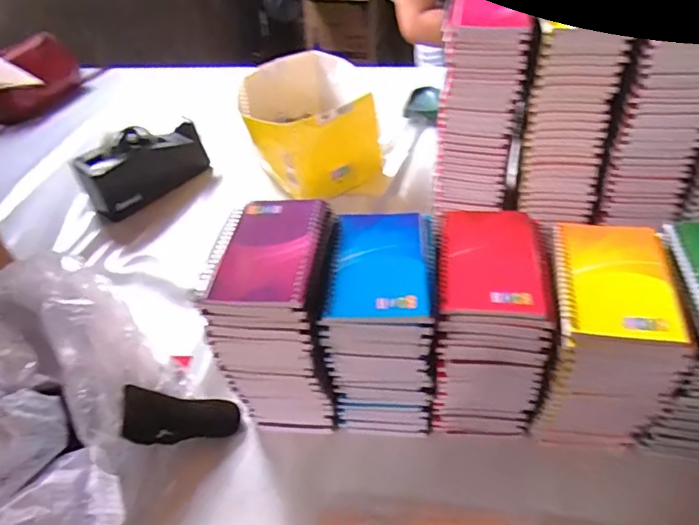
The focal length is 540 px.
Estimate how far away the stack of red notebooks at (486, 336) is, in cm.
52.5
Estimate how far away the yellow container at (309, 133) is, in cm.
88.8
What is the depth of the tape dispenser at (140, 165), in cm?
87.9
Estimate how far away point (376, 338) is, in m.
0.48
